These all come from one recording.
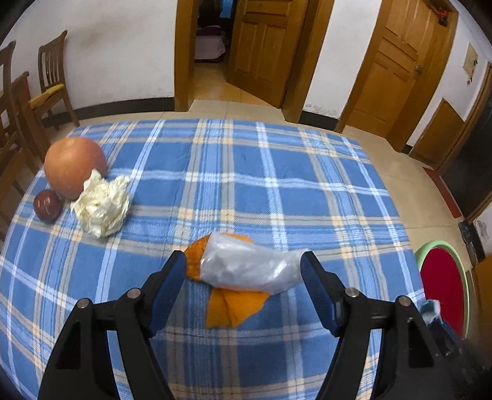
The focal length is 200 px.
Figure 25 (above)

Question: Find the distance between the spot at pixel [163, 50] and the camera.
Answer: Around 946mm

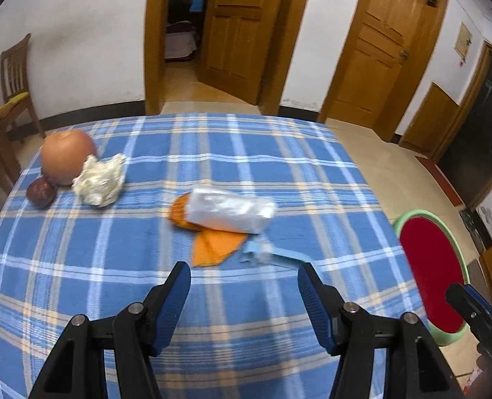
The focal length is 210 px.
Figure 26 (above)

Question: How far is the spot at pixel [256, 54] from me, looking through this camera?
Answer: Around 1413mm

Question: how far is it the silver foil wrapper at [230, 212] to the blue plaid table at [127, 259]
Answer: Around 100mm

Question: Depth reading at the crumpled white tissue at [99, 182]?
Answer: Around 160mm

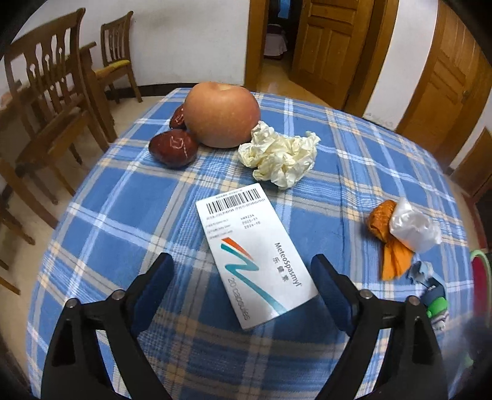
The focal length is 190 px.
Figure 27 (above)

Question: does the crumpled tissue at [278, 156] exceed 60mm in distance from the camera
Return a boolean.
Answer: True

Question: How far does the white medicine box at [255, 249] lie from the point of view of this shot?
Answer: Around 111mm

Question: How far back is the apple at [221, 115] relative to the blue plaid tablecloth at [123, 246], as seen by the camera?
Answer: Around 23mm

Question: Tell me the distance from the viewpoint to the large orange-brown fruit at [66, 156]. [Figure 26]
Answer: Around 169mm

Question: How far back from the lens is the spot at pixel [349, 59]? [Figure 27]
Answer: Around 1033mm

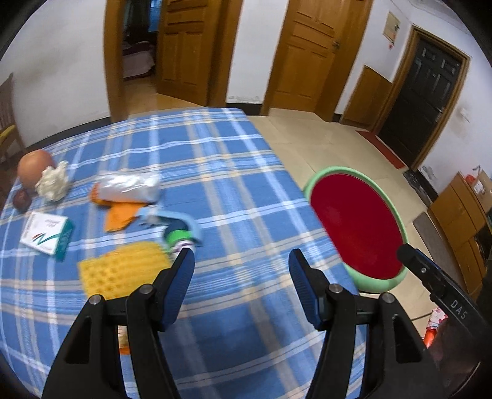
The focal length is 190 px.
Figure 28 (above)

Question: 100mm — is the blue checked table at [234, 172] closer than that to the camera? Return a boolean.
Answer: False

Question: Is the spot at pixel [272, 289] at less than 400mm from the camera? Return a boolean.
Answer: True

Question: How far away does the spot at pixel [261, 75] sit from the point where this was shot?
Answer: Around 1338mm

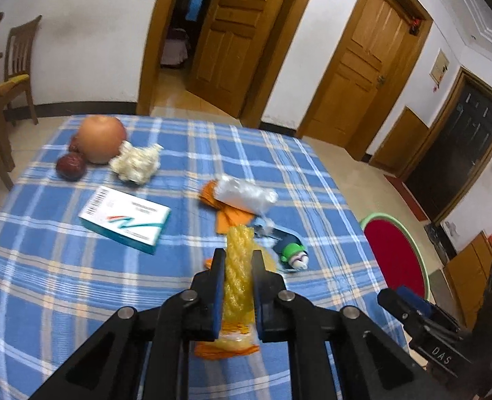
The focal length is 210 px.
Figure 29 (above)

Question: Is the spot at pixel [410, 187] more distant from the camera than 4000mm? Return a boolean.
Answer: False

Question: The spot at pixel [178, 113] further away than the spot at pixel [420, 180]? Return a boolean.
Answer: False

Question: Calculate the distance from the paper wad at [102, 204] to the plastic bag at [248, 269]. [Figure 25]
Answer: Around 113mm

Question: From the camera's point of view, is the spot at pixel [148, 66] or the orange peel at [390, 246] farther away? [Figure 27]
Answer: The spot at pixel [148, 66]

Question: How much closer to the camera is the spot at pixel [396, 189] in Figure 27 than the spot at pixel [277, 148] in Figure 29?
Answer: 237mm

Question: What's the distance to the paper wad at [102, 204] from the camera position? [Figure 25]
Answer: Around 115mm

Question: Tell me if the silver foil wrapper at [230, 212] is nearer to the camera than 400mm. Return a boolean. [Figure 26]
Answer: True

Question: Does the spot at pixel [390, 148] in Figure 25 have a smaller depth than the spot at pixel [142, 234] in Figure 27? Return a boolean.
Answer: False

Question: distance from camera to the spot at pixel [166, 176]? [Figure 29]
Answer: Around 265mm

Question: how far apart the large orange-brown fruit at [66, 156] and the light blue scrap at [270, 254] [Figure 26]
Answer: Around 235mm

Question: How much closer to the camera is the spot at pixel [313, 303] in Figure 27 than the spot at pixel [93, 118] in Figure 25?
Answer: 1125mm

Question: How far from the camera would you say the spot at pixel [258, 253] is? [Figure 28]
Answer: Around 186mm

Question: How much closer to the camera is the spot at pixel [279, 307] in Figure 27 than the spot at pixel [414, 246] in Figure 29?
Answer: 288mm

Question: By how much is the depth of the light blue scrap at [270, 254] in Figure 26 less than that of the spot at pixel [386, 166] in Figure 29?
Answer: 2169mm

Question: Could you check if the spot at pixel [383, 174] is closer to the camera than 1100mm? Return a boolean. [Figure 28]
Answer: False

